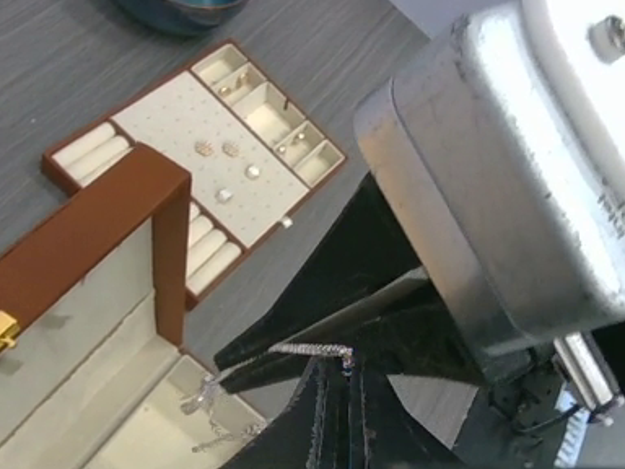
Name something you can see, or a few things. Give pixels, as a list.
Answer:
- thin silver chain (311, 354)

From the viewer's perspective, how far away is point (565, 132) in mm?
75

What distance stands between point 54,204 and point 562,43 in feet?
1.547

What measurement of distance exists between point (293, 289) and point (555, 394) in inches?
20.11

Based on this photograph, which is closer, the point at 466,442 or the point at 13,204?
the point at 13,204

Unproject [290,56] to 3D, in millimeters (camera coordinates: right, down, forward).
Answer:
(-21, -178, 663)

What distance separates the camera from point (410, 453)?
0.083 metres

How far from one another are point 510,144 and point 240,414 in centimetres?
43.0

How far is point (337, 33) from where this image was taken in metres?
0.708

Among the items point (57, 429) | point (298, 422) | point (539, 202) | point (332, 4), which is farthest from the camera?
point (332, 4)

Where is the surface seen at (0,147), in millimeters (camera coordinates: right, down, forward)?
(-230, -63, 494)

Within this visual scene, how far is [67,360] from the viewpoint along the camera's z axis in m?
0.329

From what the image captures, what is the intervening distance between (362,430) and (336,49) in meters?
0.643

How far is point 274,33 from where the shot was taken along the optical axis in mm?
666

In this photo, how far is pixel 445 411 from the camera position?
1.832 ft

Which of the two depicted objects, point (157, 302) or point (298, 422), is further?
point (157, 302)

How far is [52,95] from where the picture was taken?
0.531 meters

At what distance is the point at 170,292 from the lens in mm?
377
